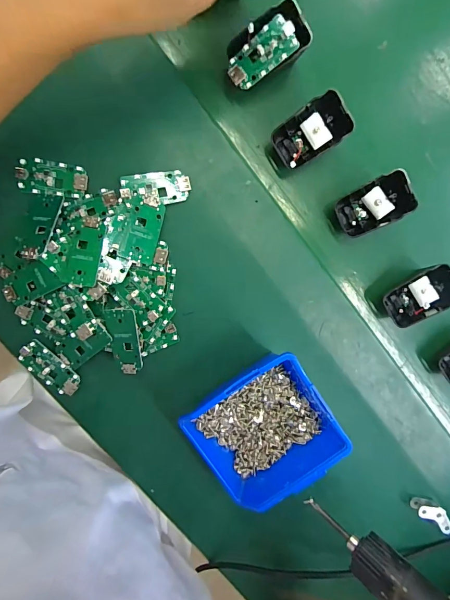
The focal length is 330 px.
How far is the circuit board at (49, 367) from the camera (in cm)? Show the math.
Endpoints: (21, 347), (76, 391)
Actual span ≈ 6.9 cm
Apparent span = √((76 - 21)² + (391 - 347)²) = 70 px
Depth = focal length · actual span / apparent span = 330 · 6.9 / 70 = 32.5 cm
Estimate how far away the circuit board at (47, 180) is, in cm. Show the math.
Endpoints: (14, 173), (88, 182)
Actual span ≈ 6.9 cm
Apparent span = √((88 - 14)² + (182 - 173)²) = 75 px
Depth = focal length · actual span / apparent span = 330 · 6.9 / 75 = 30.4 cm
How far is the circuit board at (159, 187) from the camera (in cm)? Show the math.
Endpoints: (119, 191), (191, 186)
Actual span ≈ 6.7 cm
Apparent span = √((191 - 119)² + (191 - 186)²) = 72 px
Depth = focal length · actual span / apparent span = 330 · 6.7 / 72 = 30.7 cm
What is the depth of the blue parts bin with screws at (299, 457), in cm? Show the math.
Endpoints: (212, 470), (322, 397)
Actual span ≈ 12.9 cm
Apparent span = √((322 - 212)² + (470 - 397)²) = 132 px
Depth = focal length · actual span / apparent span = 330 · 12.9 / 132 = 32.2 cm
